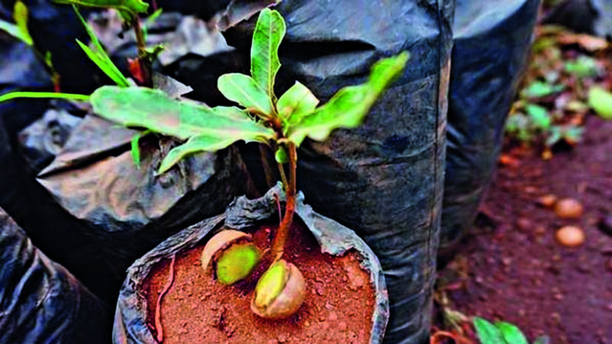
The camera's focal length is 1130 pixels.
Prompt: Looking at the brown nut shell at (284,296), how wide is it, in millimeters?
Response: Just about 25mm.

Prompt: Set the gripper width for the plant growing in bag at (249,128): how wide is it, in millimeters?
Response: Around 124mm, I'd say.

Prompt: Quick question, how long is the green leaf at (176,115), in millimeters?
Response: Best guess, 72mm.

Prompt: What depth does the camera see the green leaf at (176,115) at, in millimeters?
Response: Close to 440mm.

